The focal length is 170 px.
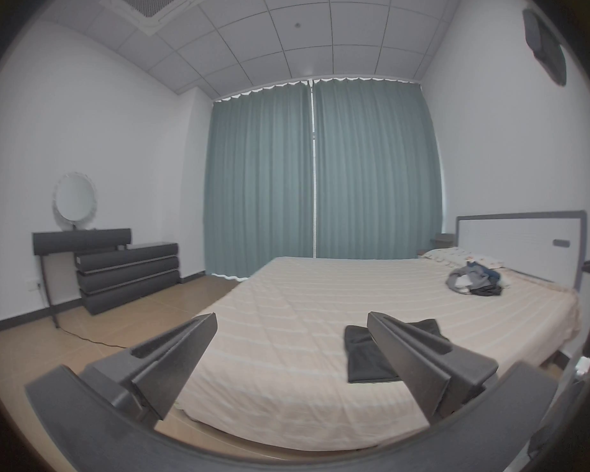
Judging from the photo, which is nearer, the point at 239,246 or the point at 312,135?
the point at 312,135

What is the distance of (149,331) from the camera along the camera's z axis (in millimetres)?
836

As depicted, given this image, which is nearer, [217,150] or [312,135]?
[312,135]

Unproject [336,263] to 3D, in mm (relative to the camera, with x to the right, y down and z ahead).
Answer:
(381, 253, 1497)

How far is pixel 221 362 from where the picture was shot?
1.035 ft

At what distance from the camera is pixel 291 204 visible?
205.7cm

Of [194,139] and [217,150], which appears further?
[217,150]

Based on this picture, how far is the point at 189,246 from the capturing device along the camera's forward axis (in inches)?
79.98

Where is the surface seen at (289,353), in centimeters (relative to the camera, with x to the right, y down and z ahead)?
(-1.3, 30.3, 37.2)

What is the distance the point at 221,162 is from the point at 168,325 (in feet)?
7.08

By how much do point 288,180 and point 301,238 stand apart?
0.76 meters

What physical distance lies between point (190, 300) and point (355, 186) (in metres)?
2.25

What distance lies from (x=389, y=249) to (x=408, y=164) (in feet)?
3.63

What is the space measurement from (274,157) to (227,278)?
1.83 metres

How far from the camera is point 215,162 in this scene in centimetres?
221.2

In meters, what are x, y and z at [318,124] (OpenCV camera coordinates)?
(0.314, -1.452, 1.912)

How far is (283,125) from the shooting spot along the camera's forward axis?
6.554 ft

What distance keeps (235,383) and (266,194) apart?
2042 mm

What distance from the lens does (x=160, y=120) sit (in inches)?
60.98

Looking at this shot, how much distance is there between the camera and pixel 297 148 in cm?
199.2

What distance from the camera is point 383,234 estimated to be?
187.7 centimetres
